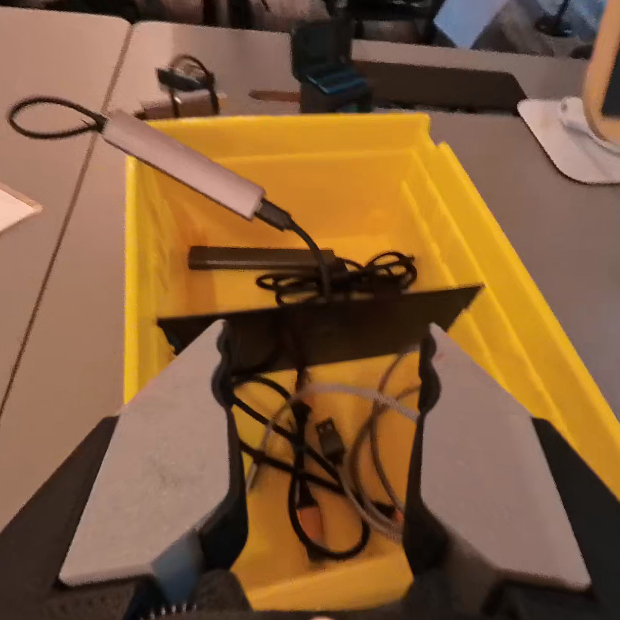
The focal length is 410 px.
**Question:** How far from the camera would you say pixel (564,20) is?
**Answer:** Its depth is about 294.5cm.

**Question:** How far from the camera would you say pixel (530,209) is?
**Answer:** Its depth is about 43.7cm.

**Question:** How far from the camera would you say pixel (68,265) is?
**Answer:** Its depth is about 34.5cm.

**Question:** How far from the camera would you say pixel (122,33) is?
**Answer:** Its depth is about 58.8cm.

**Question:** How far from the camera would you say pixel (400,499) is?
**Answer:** Its depth is about 24.3cm.

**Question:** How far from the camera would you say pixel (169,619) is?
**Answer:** Its depth is about 4.8cm.

